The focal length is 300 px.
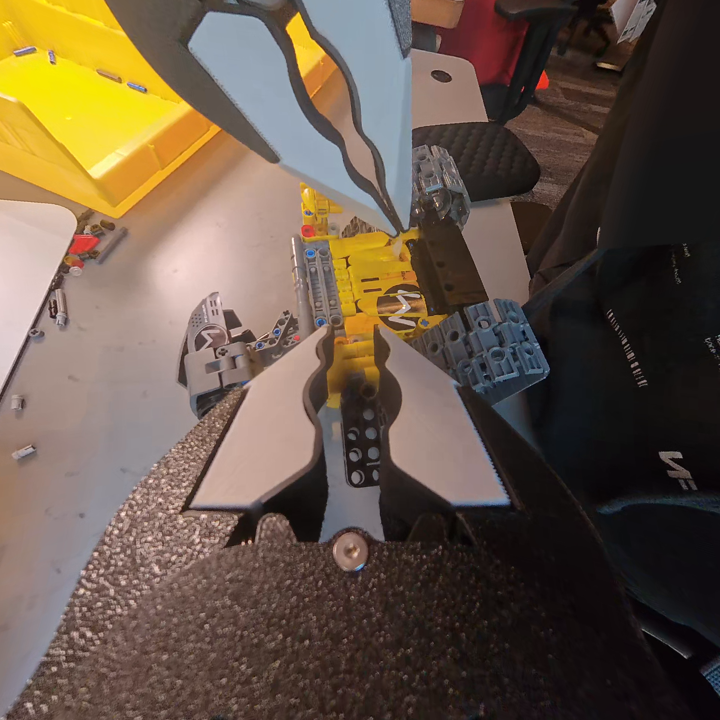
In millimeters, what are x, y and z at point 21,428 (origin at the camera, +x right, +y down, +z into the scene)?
(-230, 47, 205)

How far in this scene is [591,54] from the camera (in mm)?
2398

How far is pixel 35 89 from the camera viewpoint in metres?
0.34

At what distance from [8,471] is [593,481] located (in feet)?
1.24

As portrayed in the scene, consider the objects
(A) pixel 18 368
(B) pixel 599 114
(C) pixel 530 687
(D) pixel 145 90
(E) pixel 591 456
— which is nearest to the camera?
(C) pixel 530 687

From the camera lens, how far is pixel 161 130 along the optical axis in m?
0.27

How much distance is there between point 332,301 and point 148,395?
6.49 inches

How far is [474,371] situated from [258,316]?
7.79 inches

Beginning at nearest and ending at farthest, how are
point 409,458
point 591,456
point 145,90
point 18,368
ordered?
point 409,458, point 591,456, point 18,368, point 145,90

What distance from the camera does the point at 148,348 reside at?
24.1 cm

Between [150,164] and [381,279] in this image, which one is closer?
[381,279]

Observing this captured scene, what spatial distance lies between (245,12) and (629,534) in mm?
303

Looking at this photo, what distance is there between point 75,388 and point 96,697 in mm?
254

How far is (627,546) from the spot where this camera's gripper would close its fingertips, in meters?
0.21

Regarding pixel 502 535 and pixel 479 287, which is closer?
pixel 502 535

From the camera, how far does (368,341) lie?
14.6 centimetres

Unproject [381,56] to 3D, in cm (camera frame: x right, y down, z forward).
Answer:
(0.8, -10.4, 10.3)

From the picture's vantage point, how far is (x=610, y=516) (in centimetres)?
19.0

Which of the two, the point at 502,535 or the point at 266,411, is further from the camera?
the point at 266,411

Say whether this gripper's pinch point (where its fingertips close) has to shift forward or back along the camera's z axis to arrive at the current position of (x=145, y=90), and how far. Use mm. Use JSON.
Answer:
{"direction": "forward", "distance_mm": 210}

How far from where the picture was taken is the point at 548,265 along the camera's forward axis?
10.41 inches

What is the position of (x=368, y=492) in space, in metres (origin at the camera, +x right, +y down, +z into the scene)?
(0.006, 0.096, 0.220)

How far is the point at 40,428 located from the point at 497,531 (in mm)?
287

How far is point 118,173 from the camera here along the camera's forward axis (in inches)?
9.93

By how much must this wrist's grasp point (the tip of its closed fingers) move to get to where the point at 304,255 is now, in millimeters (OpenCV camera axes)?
(-34, -48, 30)

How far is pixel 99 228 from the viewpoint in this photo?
0.28m

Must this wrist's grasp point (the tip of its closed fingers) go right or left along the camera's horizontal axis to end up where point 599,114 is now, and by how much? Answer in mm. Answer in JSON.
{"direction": "right", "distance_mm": 1587}
